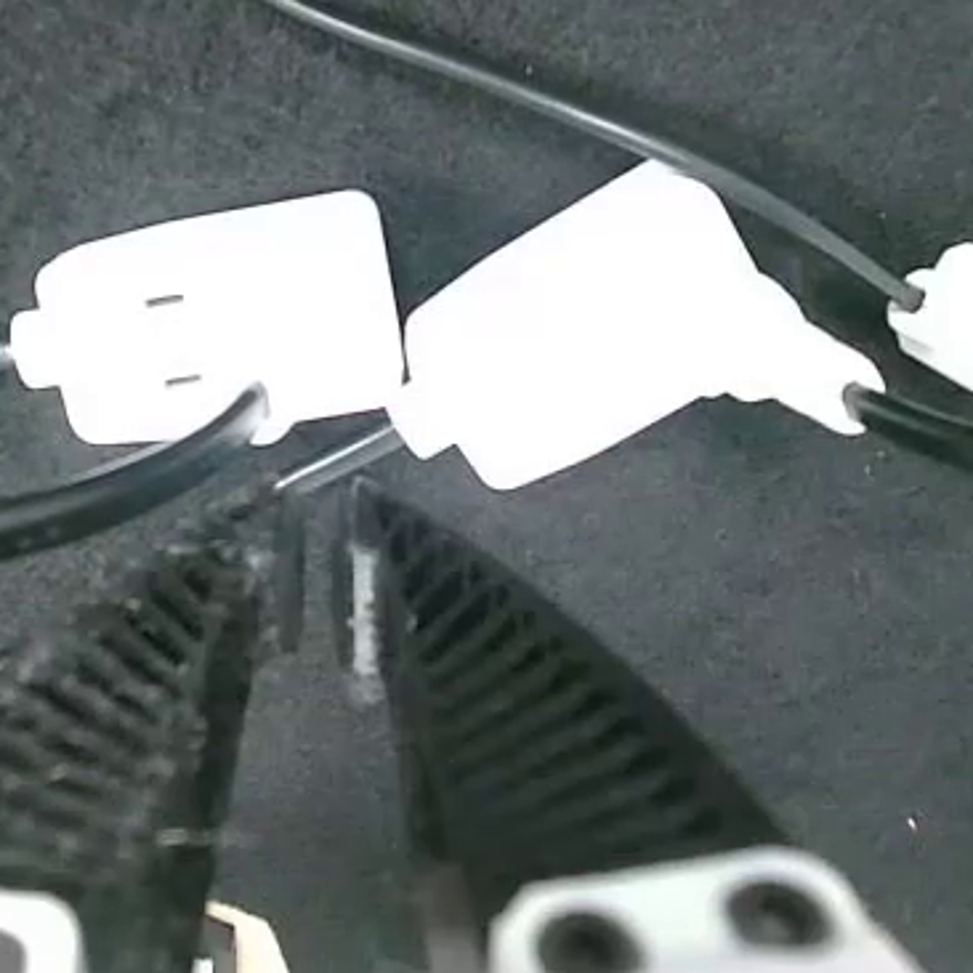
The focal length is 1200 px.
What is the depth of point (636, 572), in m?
0.206
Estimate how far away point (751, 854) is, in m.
0.081
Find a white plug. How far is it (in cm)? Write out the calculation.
Pixel: (610, 354)
Edge pixels: (603, 186), (642, 428)
Apparent span = √((642 - 603)² + (428 - 186)²) = 245 px
Physical span ≈ 3.6 cm
Depth = focal length · physical span / apparent span = 1200 · 3.6 / 245 = 17.6 cm
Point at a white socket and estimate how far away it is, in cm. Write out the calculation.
Pixel: (211, 317)
Edge pixels: (17, 367), (394, 300)
Apparent span = √((394 - 17)² + (367 - 300)²) = 383 px
Physical span ≈ 5.6 cm
Depth = focal length · physical span / apparent span = 1200 · 5.6 / 383 = 17.5 cm
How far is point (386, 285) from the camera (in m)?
0.174
